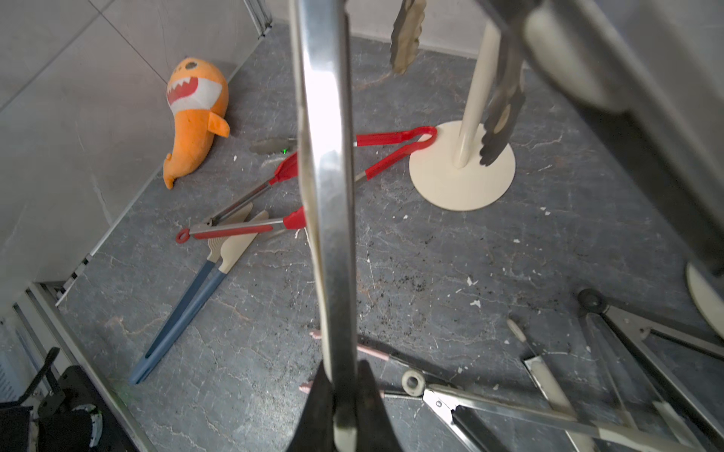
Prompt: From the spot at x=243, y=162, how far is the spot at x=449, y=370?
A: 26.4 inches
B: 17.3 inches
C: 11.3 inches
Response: B

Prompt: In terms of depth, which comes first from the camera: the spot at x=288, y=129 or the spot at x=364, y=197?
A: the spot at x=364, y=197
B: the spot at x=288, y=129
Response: A

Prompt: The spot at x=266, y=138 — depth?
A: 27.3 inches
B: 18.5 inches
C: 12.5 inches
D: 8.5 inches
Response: B

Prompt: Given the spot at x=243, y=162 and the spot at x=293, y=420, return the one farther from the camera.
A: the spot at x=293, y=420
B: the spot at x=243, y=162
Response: B

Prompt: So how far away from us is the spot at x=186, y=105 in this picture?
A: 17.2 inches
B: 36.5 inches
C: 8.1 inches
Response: A

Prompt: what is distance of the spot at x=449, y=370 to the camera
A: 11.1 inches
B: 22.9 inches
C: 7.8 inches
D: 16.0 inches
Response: A

